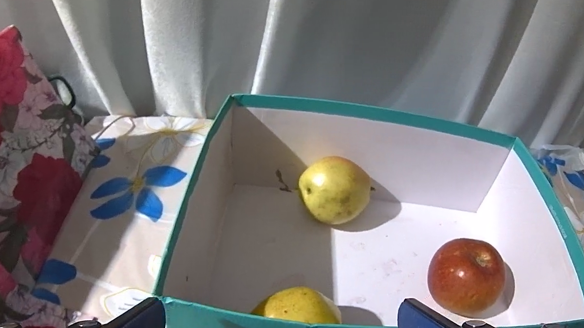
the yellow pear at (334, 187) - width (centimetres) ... 6
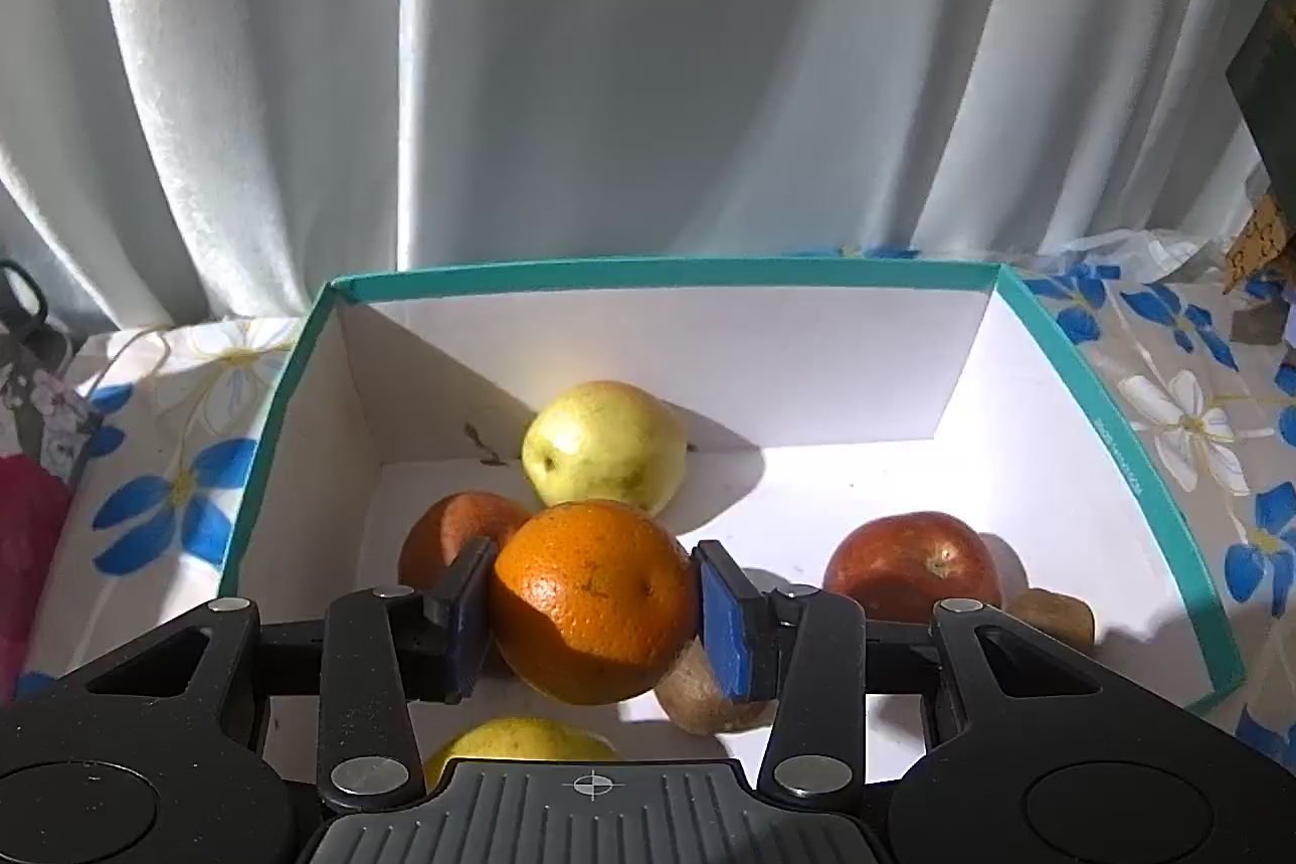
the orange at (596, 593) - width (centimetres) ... 4
